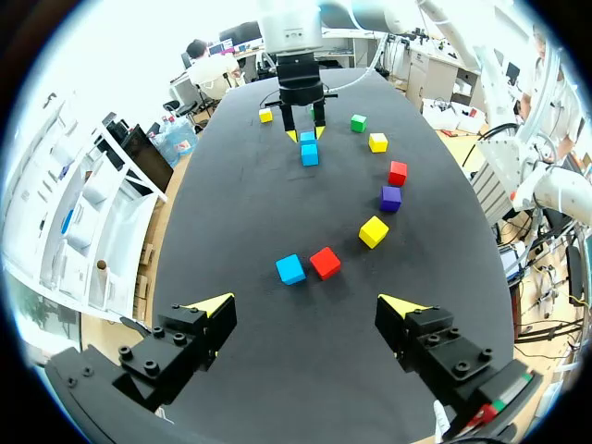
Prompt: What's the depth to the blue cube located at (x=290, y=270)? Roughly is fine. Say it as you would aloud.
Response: ten inches

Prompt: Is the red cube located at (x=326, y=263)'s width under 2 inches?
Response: yes

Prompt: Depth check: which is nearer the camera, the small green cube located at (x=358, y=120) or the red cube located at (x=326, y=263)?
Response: the red cube

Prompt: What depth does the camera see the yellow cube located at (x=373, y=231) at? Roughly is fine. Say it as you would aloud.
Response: ten inches

